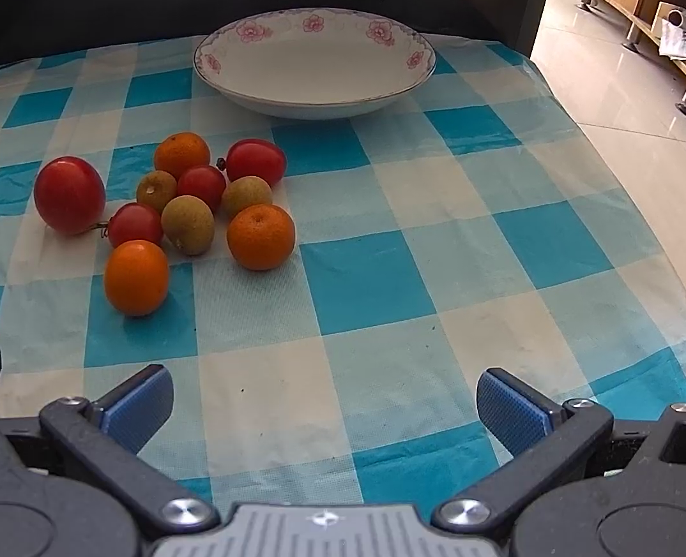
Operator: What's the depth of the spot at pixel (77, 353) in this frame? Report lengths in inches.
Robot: 7.7in
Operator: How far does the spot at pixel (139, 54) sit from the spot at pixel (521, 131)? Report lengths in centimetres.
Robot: 34.6cm
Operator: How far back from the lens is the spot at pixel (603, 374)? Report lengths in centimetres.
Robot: 19.7cm
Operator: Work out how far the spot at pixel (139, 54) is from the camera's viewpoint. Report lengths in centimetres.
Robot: 38.5cm
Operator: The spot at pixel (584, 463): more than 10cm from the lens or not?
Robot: no
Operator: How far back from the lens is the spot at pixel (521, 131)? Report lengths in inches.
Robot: 12.5in
